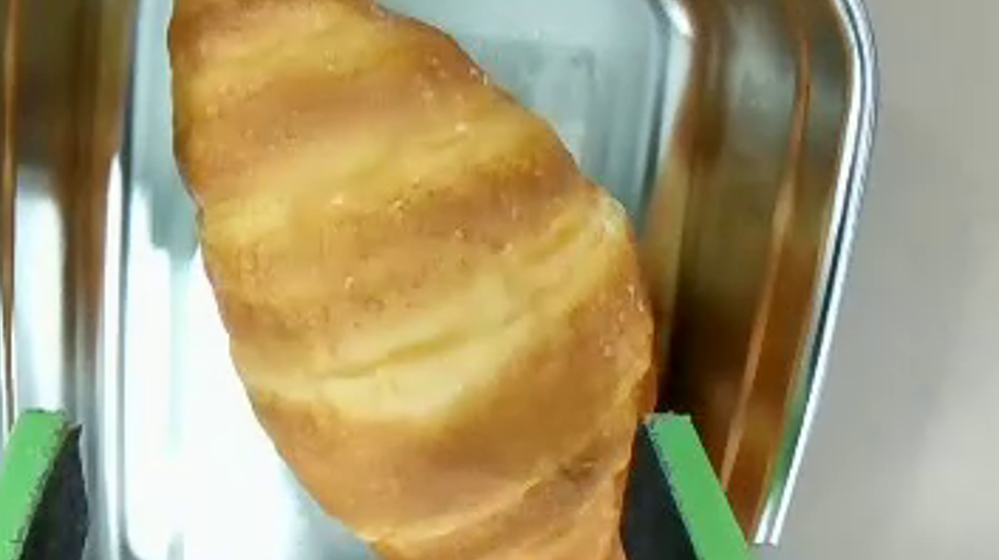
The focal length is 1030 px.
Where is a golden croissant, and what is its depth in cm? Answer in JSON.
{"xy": [411, 292], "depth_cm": 14.1}
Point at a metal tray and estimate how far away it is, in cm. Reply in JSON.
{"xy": [26, 137], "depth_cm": 15.3}
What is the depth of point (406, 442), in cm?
14.3
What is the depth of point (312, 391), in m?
0.14
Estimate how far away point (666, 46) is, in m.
0.18
